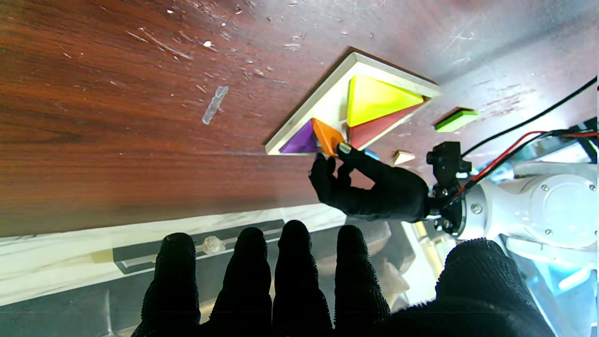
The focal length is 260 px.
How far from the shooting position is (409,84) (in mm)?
268

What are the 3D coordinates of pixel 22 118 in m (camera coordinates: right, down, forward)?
(-0.199, -0.037, 0.182)

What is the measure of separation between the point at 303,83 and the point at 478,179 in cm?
21.9

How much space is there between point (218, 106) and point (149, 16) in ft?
0.31

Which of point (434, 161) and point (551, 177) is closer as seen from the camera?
point (551, 177)

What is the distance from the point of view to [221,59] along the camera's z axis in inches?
7.27

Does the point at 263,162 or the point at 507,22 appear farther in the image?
the point at 263,162

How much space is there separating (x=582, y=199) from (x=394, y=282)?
734mm

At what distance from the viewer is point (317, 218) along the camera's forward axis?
77.7cm

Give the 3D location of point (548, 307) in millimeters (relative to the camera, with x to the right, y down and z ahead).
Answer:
(1505, 820, 1491)

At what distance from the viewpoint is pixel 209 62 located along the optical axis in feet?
0.60

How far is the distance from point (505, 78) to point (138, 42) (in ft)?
1.38

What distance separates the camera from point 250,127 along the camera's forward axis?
0.28 meters

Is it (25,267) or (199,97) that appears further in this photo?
(25,267)

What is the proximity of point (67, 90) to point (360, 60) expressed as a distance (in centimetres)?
21.8

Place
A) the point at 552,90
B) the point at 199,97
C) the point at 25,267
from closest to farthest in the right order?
the point at 199,97
the point at 25,267
the point at 552,90

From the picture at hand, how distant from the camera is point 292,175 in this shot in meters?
0.47

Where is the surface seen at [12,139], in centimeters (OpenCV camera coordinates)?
(-22.4, -2.4, 19.8)

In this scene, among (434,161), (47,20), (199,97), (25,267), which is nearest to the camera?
(47,20)

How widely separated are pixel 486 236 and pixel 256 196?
383 mm

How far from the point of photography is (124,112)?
0.678ft

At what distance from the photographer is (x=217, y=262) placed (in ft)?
1.81

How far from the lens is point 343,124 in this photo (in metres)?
0.32
